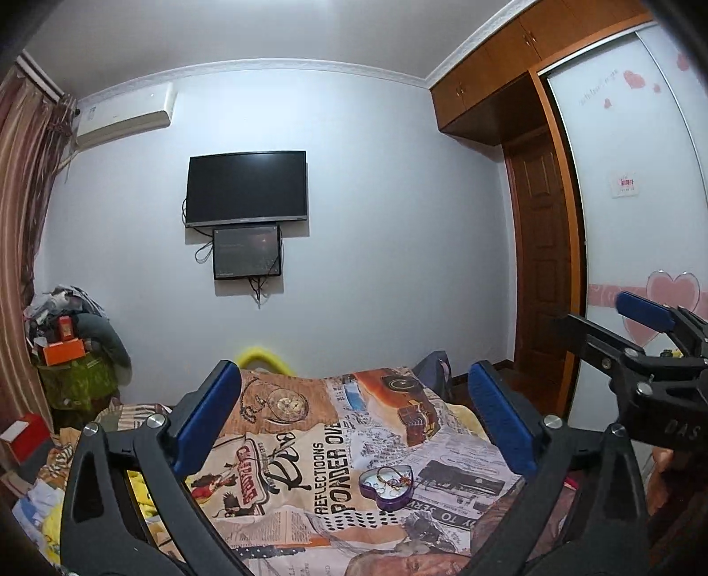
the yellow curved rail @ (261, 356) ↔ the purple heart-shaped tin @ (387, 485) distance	1.26m
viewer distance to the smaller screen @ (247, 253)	1.41m
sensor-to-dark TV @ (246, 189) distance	1.39m
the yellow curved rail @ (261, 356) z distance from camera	1.50m
